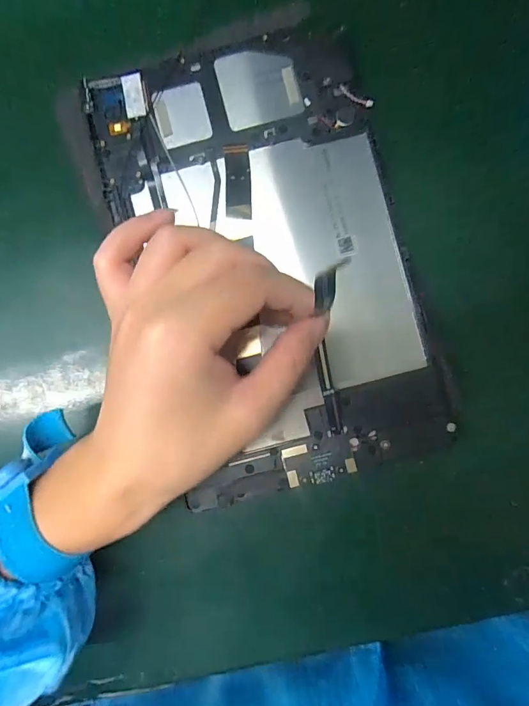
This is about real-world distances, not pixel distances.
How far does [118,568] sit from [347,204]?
0.794ft

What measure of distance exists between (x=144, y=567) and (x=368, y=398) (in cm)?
16.3

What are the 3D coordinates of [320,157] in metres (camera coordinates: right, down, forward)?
(0.030, -0.106, 0.228)

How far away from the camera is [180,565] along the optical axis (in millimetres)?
249

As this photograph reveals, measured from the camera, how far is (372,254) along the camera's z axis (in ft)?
0.744

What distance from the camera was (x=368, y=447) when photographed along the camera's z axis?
223mm

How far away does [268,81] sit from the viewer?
231 mm

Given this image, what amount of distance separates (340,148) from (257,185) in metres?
0.049

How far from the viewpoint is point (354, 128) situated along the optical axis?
22.6cm

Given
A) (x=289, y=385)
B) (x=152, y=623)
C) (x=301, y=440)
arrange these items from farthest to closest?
(x=152, y=623), (x=301, y=440), (x=289, y=385)

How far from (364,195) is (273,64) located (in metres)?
0.089

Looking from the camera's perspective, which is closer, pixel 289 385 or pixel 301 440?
pixel 289 385

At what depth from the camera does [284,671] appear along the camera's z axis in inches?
9.53

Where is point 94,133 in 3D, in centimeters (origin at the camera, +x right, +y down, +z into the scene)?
(-9.3, -12.0, 22.9)

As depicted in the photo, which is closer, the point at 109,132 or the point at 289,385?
the point at 289,385

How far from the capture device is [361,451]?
0.734 feet

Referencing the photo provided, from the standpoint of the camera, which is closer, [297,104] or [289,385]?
[289,385]

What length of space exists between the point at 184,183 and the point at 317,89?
8.8 centimetres

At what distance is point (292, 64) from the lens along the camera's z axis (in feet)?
0.754

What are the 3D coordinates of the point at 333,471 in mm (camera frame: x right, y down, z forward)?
(36, 63, 223)

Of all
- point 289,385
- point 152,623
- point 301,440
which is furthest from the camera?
point 152,623

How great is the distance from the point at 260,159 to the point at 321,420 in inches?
5.71

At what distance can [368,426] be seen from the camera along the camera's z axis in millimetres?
223
